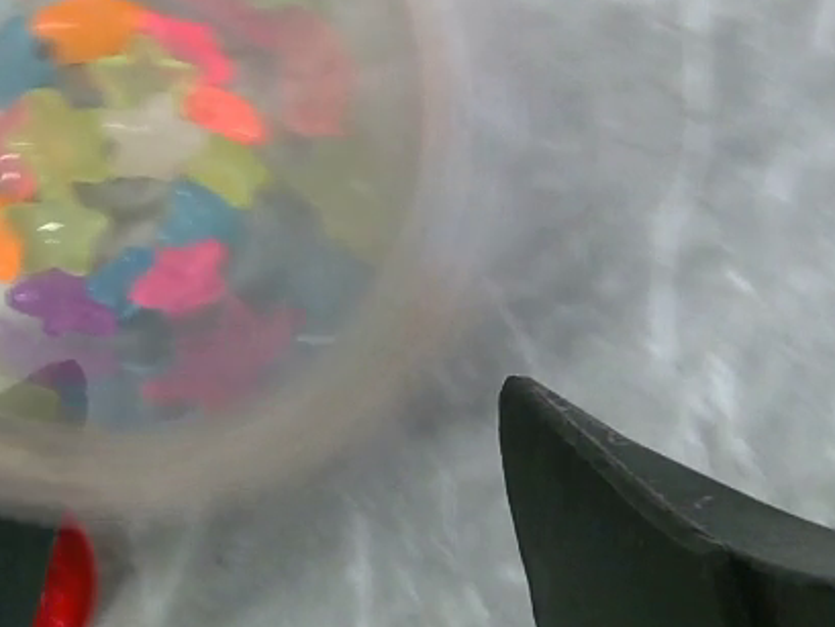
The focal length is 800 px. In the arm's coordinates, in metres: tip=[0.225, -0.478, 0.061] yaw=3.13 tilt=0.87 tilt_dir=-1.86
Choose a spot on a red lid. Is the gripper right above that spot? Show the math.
Red lid: pixel (66, 607)
Spot straight below the gripper: (239, 361)
Offset right in the image: about -0.039 m
Offset up in the image: about -0.053 m
Image right, in the arm's axes = (cos(yaw), sin(yaw)) = (cos(3.13), sin(3.13)) = (-1.000, 0.012)
Image up, in the arm's axes = (-sin(yaw), cos(yaw)) = (-0.012, -1.000)
Move = offset right * image right + offset up * image up = -0.039 * (-1.000, 0.012) + (-0.053) * (-0.012, -1.000) = (0.040, 0.053) m
Goal = tip + move = (0.225, -0.478) + (0.040, 0.053) = (0.265, -0.425) m
Length of the move = sqrt(0.040^2 + 0.053^2) = 0.066 m
Lined up (within 0.02 m)? 0.066 >= 0.02, so no
